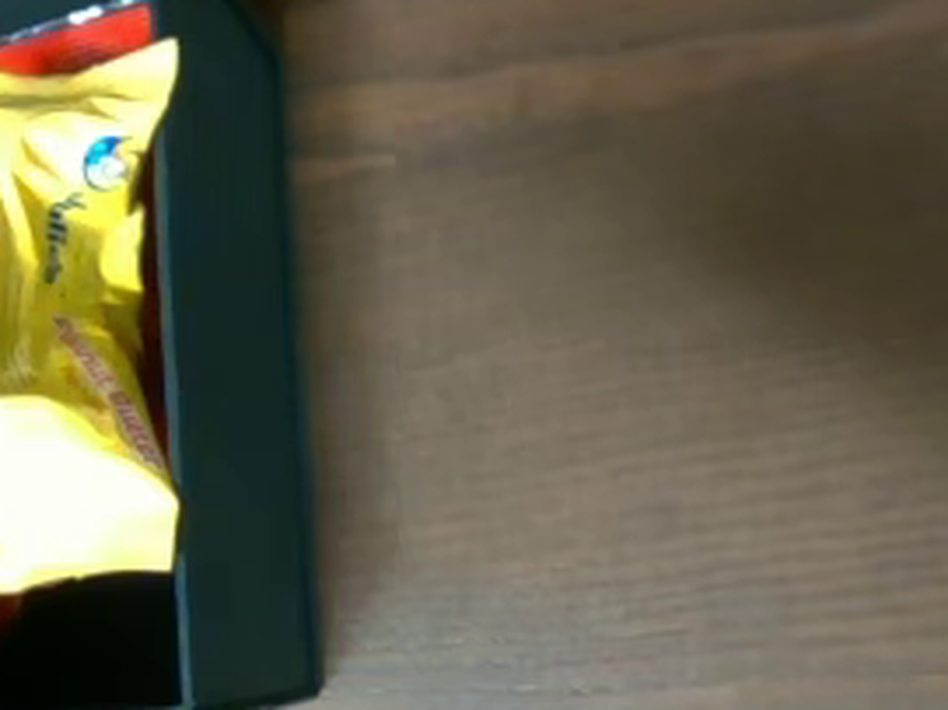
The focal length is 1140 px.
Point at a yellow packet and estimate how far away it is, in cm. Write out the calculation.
Pixel: (64, 501)
Endpoints: (52, 77), (63, 577)
Span in pixels = sqrt((63 - 52)^2 + (577 - 77)^2) = 500 px
Actual span ≈ 10.5 cm
Depth = focal length * actual span / span in pixels = 1140 * 10.5 / 500 = 23.9 cm
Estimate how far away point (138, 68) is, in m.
0.234
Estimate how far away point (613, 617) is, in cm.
28.2
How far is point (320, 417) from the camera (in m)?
0.305
